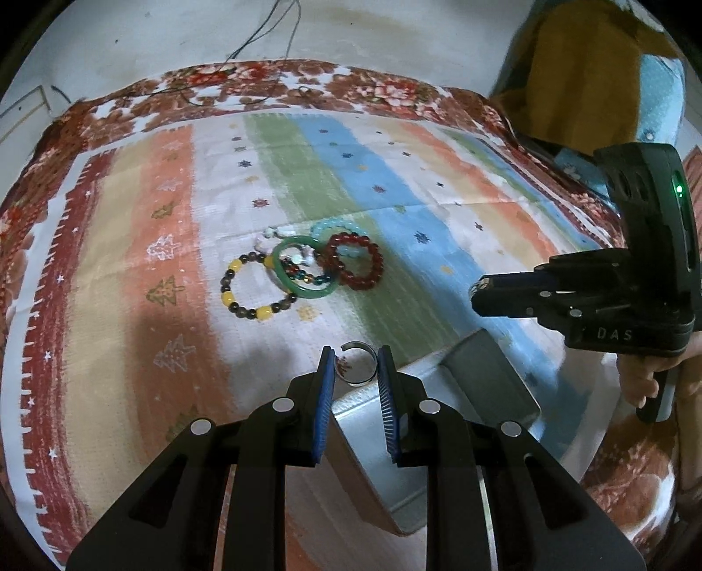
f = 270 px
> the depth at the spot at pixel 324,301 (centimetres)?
~26.4 centimetres
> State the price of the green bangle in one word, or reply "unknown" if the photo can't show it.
Unknown
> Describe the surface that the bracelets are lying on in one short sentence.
They are lying on a striped, multicoloured cloth decorated with stars and trees.
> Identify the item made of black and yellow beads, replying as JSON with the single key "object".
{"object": "beaded bracelet"}
